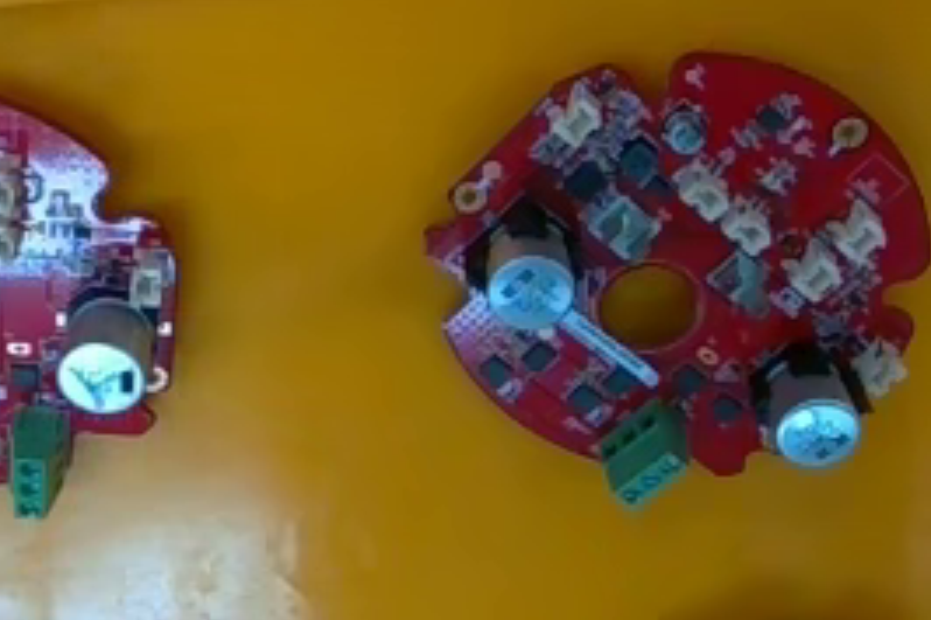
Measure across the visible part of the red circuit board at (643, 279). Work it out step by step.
Actual size ≈ 9.0 cm
Endpoints: (471, 374), (891, 143)
Size in the image = √((891 − 471)² + (374 − 143)²) = 479 px
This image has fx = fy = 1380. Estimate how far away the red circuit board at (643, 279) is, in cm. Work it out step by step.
Distance from the camera = focal length × actual size ÷ size in the image = 1380 × 9.0 ÷ 479 = 25.9 cm
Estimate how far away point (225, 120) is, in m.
0.25
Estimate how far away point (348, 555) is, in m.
0.29
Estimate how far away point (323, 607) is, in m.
0.29
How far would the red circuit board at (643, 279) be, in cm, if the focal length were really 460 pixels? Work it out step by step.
Distance from the camera = focal length × actual size ÷ size in the image = 460 × 9.0 ÷ 479 = 8.6 cm
